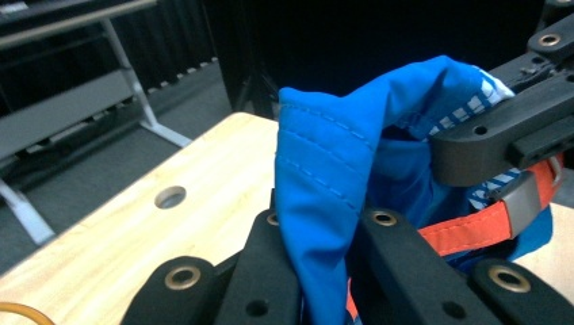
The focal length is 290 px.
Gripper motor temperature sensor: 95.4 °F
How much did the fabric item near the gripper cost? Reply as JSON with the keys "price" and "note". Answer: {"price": null, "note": "The price can't be told from the photo."}
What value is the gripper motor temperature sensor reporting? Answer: The gripper motor temperature sensor reports 95.4 °F.
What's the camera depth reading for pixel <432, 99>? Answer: 7.9 centimeters
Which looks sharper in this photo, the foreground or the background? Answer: The foreground
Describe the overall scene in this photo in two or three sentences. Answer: Black gripper fingers are close to a bright blue fabric item with an orange strap, above a light wooden tabletop with a round hole in it. Another black mechanical part reaches in from the right. Behind the table are a dark grey floor and a pale metal frame.
